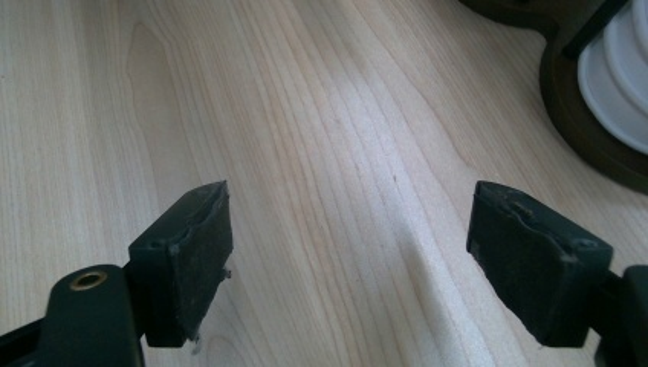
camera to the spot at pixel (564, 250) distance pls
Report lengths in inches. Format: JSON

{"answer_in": 2.5}

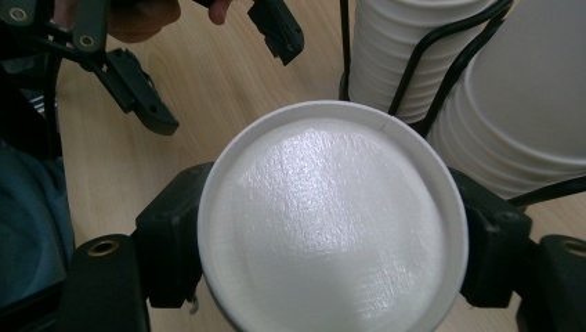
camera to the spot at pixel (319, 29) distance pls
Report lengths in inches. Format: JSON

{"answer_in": 13.9}

